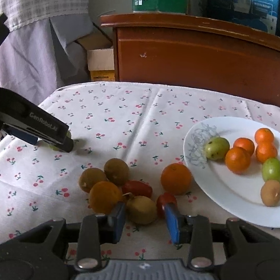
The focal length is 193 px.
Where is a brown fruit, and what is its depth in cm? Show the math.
Position in the image: (141, 210)
Edge pixels: (139, 195), (144, 225)
Apparent span = sqrt((144 - 139)^2 + (225 - 195)^2) = 30 px
Physical span: about 2.7 cm
Distance from the camera = focal length * physical span / apparent span = 193 * 2.7 / 30 = 17.4 cm
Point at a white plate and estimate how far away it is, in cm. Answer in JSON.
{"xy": [237, 207], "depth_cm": 17.1}
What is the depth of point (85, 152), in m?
0.247
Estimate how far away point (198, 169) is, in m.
0.207
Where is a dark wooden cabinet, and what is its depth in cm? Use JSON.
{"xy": [211, 60], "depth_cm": 34.0}
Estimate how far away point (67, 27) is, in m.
0.454
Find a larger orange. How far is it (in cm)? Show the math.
Position in the image: (176, 179)
Edge pixels: (169, 164), (183, 194)
Apparent span = sqrt((183 - 169)^2 + (194 - 164)^2) = 33 px
Physical span: about 3.4 cm
Distance from the camera = focal length * physical span / apparent span = 193 * 3.4 / 33 = 19.9 cm
